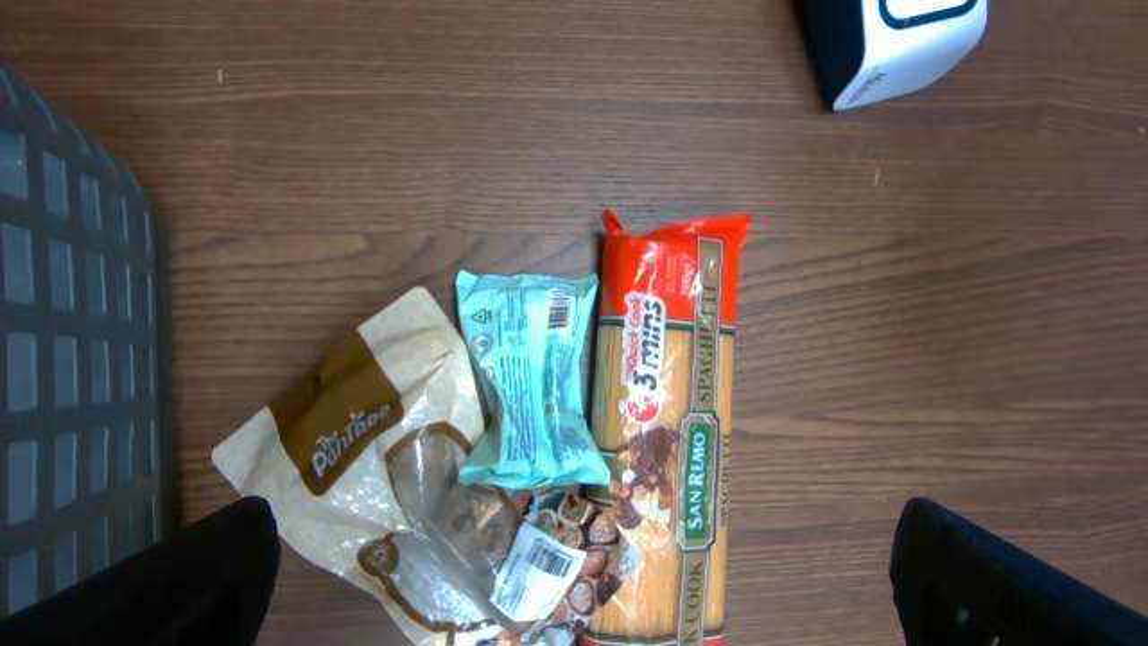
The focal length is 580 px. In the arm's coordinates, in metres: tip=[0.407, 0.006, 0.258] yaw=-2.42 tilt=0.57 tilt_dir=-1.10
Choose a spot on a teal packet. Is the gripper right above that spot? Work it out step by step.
Teal packet: at (522, 375)
Spot straight below the gripper: (508, 425)
Offset right in the picture ≈ 0.008 m
Offset up in the picture ≈ 0.027 m
Picture right, in the arm's axes = (cos(yaw), sin(yaw)) = (cos(-2.42), sin(-2.42)) = (-0.751, -0.661)
Picture up, in the arm's axes = (-sin(yaw), cos(yaw)) = (0.661, -0.751)
Move = offset right · picture right + offset up · picture up = 0.008 · (-0.751, -0.661) + 0.027 · (0.661, -0.751) = (0.012, -0.026) m
New position = tip + move = (0.407, 0.006) + (0.012, -0.026) = (0.419, -0.020) m
Distance to move = √(0.012² + (-0.026)²) = 0.029 m
Lined up (within 0.02 m)? 0.029 ≥ 0.02, so no
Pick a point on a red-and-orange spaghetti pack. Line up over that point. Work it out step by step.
Red-and-orange spaghetti pack: at (673, 431)
Spot straight below the gripper: (508, 425)
Offset right in the picture ≈ 0.095 m
Offset up in the picture ≈ -0.004 m
Picture right, in the arm's axes = (cos(yaw), sin(yaw)) = (cos(-2.42), sin(-2.42)) = (-0.751, -0.661)
Picture up, in the arm's axes = (-sin(yaw), cos(yaw)) = (0.661, -0.751)
Move = offset right · picture right + offset up · picture up = 0.095 · (-0.751, -0.661) + (-0.004) · (0.661, -0.751) = (-0.074, -0.060) m
New position = tip + move = (0.407, 0.006) + (-0.074, -0.060) = (0.333, -0.054) m
Distance to move = √((-0.074)² + (-0.060)²) = 0.095 m
Lined up already (within 0.02 m)? 0.095 ≥ 0.02, so no
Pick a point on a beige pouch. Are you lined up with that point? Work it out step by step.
Beige pouch: at (341, 440)
Spot straight below the gripper: (508, 425)
Offset right in the picture ≈ -0.087 m
Offset up in the picture ≈ -0.008 m
Picture right, in the arm's axes = (cos(yaw), sin(yaw)) = (cos(-2.42), sin(-2.42)) = (-0.751, -0.661)
Picture up, in the arm's axes = (-sin(yaw), cos(yaw)) = (0.661, -0.751)
Move = offset right · picture right + offset up · picture up = -0.087 · (-0.751, -0.661) + (-0.008) · (0.661, -0.751) = (0.060, 0.064) m
New position = tip + move = (0.407, 0.006) + (0.060, 0.064) = (0.467, 0.070) m
Distance to move = √(0.060² + 0.064²) = 0.088 m
Lined up (within 0.02 m)? 0.088 ≥ 0.02, so no
